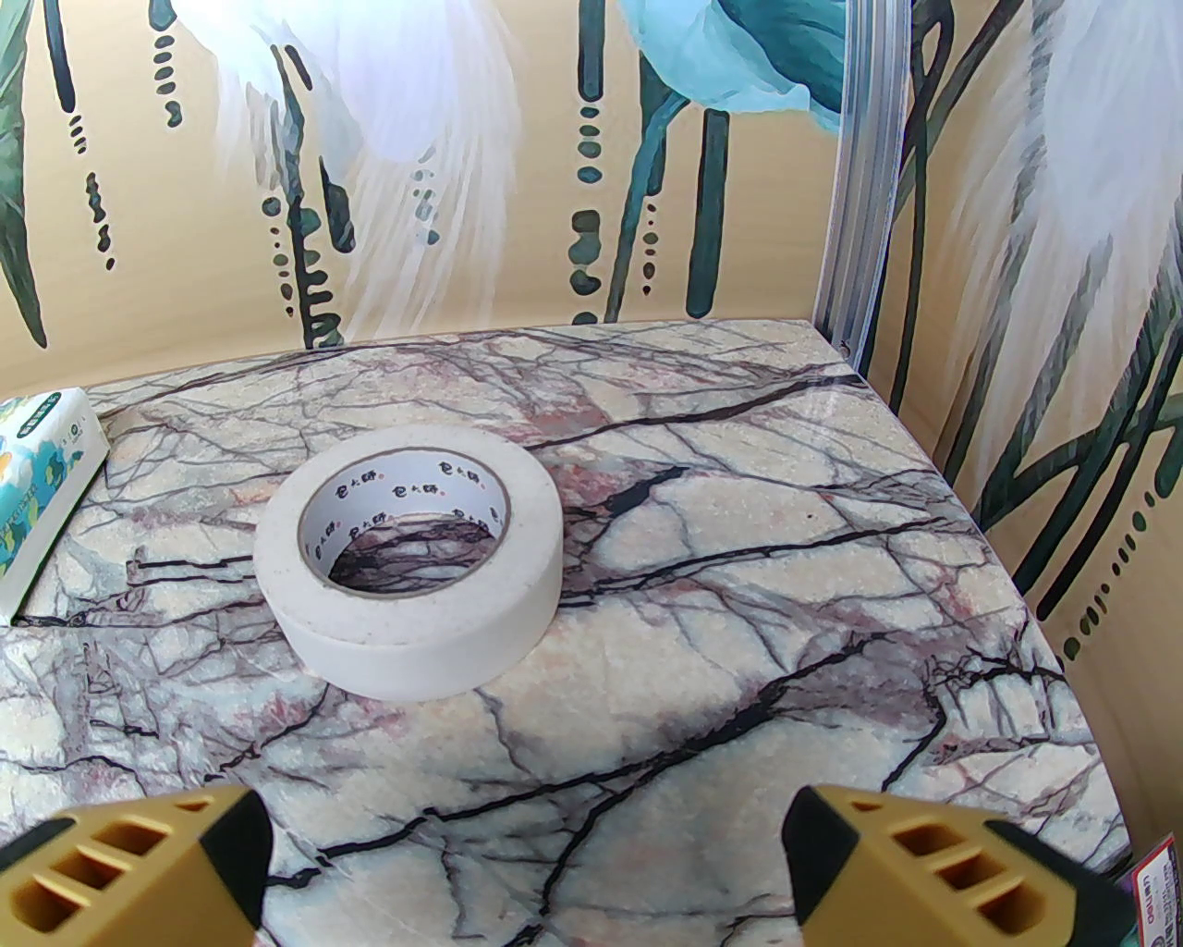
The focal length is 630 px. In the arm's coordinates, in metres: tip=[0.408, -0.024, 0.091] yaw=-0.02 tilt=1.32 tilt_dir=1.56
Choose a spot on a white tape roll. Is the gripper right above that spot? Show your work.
White tape roll: at (406, 574)
Where the gripper would land: (548, 884)
Gap right in the image ≈ -0.058 m
Gap up in the image ≈ 0.127 m
Image right, in the arm's axes = (cos(yaw), sin(yaw)) = (cos(-0.02), sin(-0.02)) = (1.000, -0.020)
Image up, in the arm's axes = (-sin(yaw), cos(yaw)) = (0.020, 1.000)
Move = gap right × image right + gap up × image up = -0.058 × (1.000, -0.020) + 0.127 × (0.020, 1.000) = (-0.055, 0.128) m
Target = tip + move = (0.408, -0.024) + (-0.055, 0.128) = (0.353, 0.104) m
Distance to move = √((-0.055)² + 0.128²) = 0.139 m
Lined up (within 0.02 m)? 0.139 ≥ 0.02, so no
